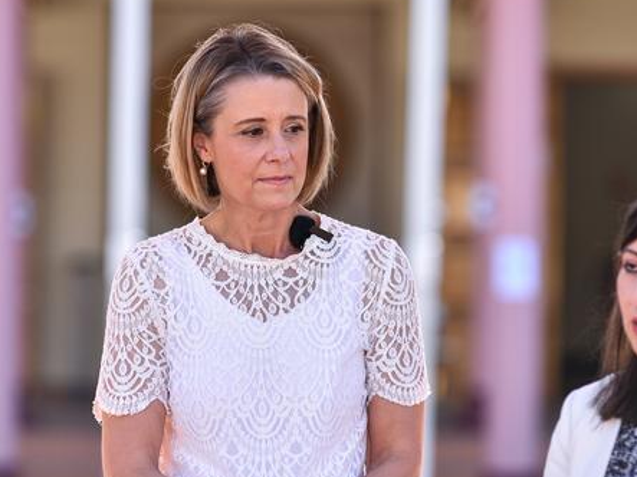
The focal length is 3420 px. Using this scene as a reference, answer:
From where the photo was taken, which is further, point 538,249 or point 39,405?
point 39,405

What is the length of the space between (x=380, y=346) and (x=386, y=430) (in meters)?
0.14

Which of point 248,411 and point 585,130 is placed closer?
point 248,411

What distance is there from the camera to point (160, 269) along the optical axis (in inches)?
227

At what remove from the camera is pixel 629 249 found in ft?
20.2

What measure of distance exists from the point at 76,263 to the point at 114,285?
61.0 feet

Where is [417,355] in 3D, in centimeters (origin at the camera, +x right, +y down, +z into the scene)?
(17, 20, 588)

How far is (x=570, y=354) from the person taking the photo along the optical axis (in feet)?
107

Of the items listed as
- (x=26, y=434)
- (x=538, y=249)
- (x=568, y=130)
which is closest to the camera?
(x=538, y=249)

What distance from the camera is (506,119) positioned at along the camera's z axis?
15.9 metres

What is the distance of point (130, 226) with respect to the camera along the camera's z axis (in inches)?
571

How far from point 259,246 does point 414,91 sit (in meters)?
8.62

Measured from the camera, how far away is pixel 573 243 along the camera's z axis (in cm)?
3375

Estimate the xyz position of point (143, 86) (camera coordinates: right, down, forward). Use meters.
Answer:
(-0.78, -0.68, 15.21)

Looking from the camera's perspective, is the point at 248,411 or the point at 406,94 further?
the point at 406,94

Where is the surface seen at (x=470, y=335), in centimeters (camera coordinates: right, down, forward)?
(104, 66, 2337)

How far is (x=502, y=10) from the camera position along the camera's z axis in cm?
1583

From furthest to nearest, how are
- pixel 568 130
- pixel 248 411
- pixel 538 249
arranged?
pixel 568 130 > pixel 538 249 > pixel 248 411

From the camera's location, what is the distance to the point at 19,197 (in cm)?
1681

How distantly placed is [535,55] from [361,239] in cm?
1008

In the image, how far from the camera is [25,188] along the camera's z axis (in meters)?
23.0

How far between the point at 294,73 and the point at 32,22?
17952 mm

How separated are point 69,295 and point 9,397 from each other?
27.6ft
